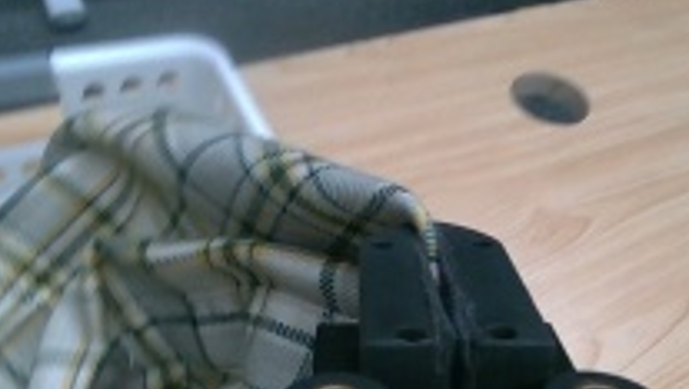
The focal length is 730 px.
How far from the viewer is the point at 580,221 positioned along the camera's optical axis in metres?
0.379

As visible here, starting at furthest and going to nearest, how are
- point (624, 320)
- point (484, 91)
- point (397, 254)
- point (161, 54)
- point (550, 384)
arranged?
point (484, 91)
point (624, 320)
point (161, 54)
point (397, 254)
point (550, 384)

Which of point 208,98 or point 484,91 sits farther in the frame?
point 484,91

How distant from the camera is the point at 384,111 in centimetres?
41.9

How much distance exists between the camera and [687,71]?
488mm

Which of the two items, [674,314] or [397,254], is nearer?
[397,254]

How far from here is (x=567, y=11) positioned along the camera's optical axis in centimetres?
52.0

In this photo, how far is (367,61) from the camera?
0.449m

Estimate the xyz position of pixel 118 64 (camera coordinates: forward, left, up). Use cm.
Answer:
(29.1, 9.0, 5.1)

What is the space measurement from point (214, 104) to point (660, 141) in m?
0.275

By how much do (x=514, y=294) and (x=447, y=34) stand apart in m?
0.406

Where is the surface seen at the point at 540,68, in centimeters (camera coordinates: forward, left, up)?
(46.8, -12.6, 8.0)

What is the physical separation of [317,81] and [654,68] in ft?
0.753

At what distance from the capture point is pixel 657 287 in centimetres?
35.3

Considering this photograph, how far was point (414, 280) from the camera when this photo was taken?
0.095 m

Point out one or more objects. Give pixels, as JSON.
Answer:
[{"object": "plaid cloth", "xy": [148, 297]}]

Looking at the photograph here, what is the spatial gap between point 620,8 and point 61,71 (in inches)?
16.02

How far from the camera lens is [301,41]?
1.475 m
